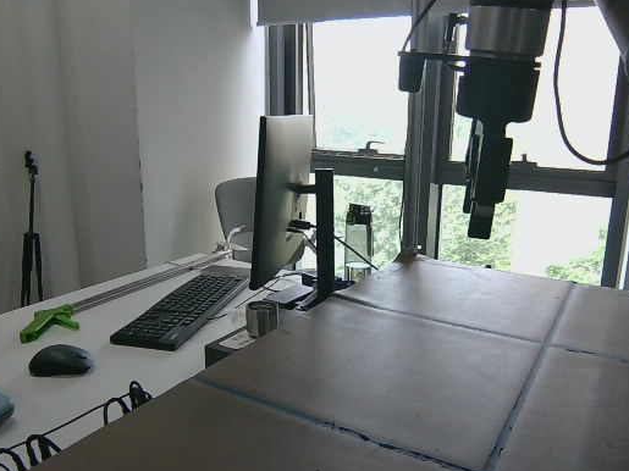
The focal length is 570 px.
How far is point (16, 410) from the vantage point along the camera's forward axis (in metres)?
0.87

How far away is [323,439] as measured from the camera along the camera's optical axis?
25.39 inches

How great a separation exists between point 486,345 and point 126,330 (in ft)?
2.31

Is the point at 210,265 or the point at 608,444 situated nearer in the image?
the point at 608,444

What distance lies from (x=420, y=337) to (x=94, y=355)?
60.9cm

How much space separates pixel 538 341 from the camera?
3.127 ft

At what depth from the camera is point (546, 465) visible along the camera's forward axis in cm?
60.9

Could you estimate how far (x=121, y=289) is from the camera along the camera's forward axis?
143.1 centimetres

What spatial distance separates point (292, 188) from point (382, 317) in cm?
36.8

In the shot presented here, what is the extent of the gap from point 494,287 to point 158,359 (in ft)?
2.36

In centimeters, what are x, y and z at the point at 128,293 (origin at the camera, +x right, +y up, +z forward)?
(-46.8, -14.7, 143.1)

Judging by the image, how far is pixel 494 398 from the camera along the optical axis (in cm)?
75.3

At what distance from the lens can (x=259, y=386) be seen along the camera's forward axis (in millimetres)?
770

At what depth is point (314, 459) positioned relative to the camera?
0.61 meters

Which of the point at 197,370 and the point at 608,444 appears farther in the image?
the point at 197,370

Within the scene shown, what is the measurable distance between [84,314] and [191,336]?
0.29 meters

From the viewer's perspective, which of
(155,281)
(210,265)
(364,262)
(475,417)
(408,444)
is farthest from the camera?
(210,265)

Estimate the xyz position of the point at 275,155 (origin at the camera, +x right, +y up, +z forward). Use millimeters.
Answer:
(-74, 151, 1080)

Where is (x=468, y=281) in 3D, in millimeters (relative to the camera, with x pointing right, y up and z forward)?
(350, -104, 1289)

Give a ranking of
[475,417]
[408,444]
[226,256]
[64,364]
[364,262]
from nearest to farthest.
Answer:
[408,444]
[475,417]
[64,364]
[364,262]
[226,256]

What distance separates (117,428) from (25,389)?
380 mm

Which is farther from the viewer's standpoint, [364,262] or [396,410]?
[364,262]

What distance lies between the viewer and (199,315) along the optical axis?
1.24 m
